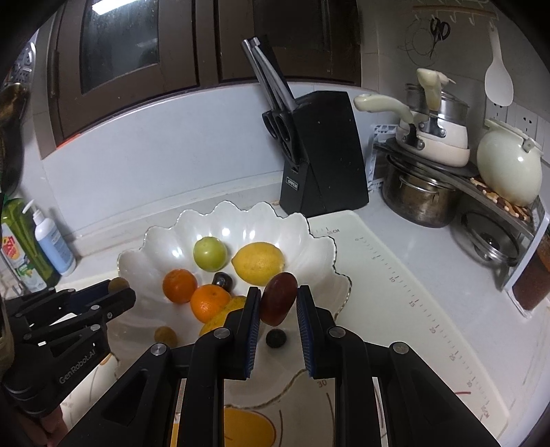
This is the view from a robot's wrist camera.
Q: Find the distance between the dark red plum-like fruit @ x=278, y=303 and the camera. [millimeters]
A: 116 millimeters
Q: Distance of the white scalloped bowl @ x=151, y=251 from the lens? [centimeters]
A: 27.3 centimeters
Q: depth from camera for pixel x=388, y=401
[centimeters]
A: 4.9 centimeters
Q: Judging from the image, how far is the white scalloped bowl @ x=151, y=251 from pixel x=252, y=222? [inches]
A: 6.2 inches
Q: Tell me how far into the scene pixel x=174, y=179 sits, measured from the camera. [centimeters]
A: 36.6 centimeters
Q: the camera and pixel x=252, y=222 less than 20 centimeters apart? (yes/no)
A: no
